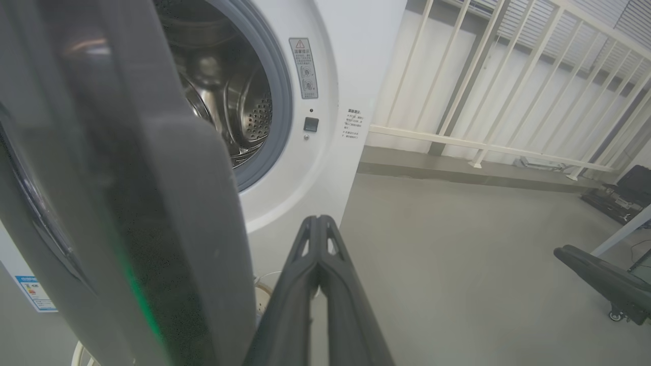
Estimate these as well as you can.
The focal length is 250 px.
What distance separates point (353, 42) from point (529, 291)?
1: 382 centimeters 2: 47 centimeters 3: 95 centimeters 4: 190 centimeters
3

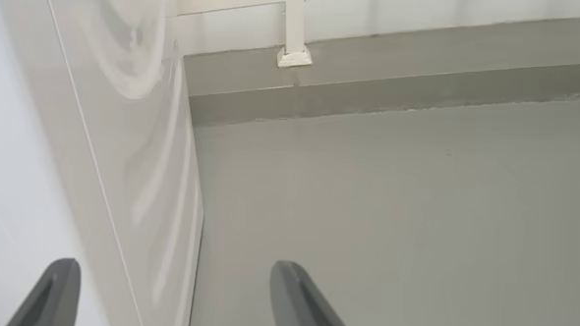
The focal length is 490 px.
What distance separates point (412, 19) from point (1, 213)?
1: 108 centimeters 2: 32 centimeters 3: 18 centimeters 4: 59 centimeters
1

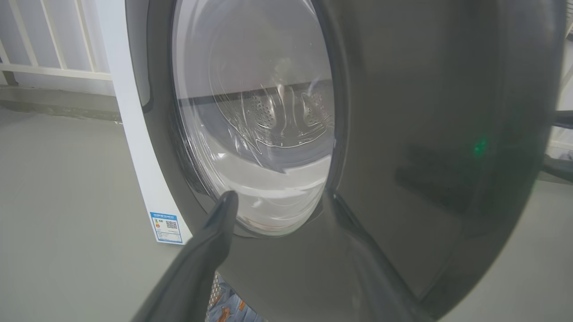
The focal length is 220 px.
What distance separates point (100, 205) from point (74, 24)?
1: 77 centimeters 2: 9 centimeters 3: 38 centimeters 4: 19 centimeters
1

